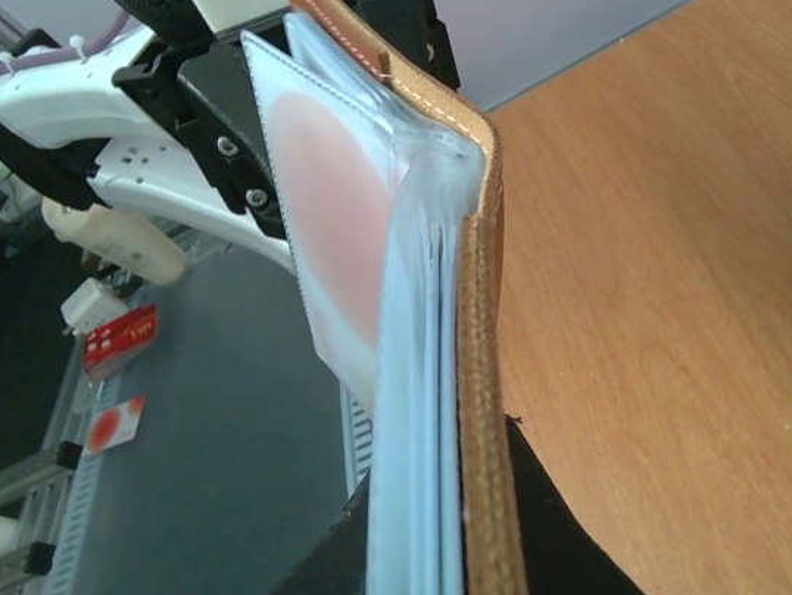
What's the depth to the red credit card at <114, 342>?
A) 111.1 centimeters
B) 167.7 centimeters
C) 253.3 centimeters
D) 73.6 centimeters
D)
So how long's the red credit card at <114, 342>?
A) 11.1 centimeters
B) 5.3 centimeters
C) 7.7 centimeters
A)
